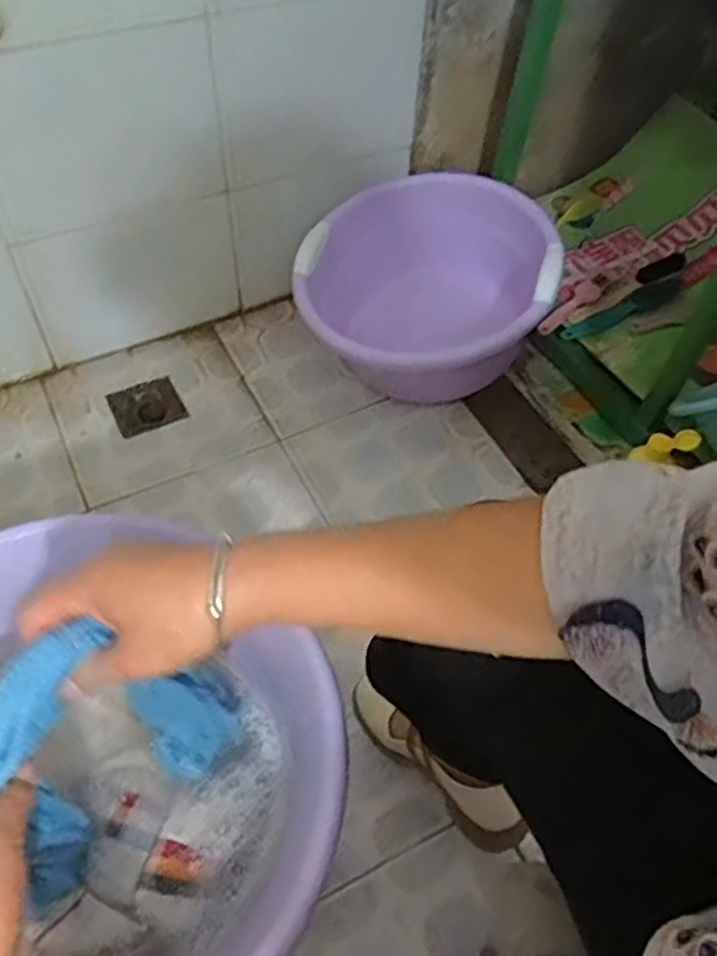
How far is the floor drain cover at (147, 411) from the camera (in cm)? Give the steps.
Opposite edges: (114, 418), (179, 395)
Actual size ≈ 11.1 cm
Size in pixels = √((179 − 114)² + (418 − 395)²) = 69 px
Focal length ≈ 750 px
Distance = focal length × actual size ÷ size in pixels = 750 × 11.1 ÷ 69 = 120.7 cm
